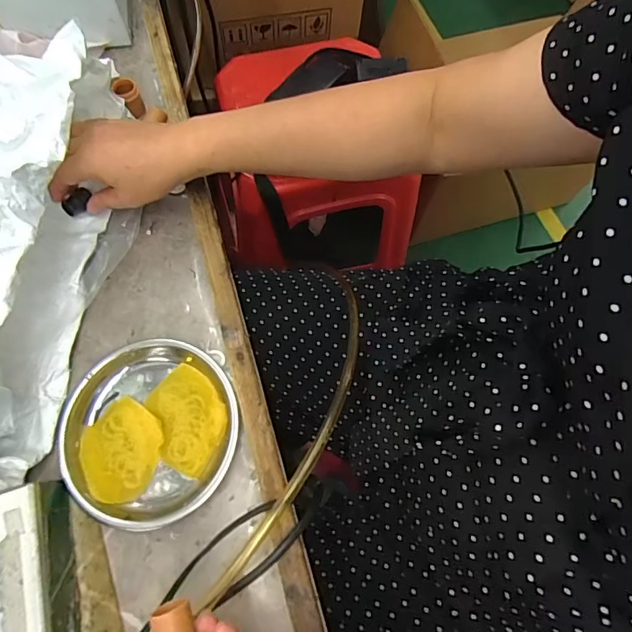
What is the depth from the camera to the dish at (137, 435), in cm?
35.9
